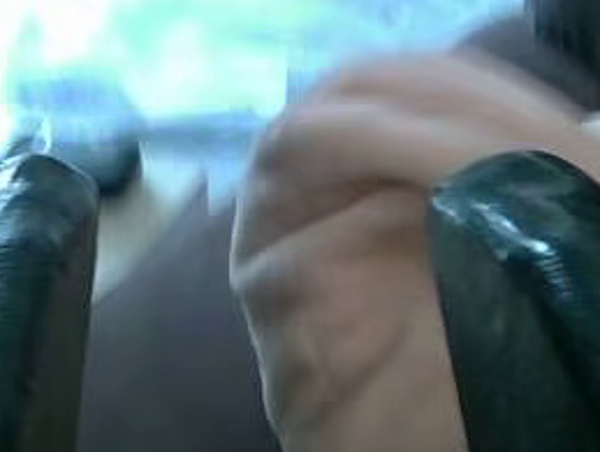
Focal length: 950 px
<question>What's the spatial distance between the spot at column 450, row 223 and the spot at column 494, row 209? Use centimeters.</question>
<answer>Estimated: 0.9 centimeters.</answer>
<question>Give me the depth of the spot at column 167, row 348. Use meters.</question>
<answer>Roughly 0.370 meters.</answer>
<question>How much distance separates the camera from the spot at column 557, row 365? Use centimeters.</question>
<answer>7.3 centimeters.</answer>
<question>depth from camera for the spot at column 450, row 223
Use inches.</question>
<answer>It's roughly 3.9 inches from the lens.</answer>
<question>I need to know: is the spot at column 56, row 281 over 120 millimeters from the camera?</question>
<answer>no</answer>
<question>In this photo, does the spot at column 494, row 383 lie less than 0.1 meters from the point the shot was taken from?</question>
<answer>yes</answer>
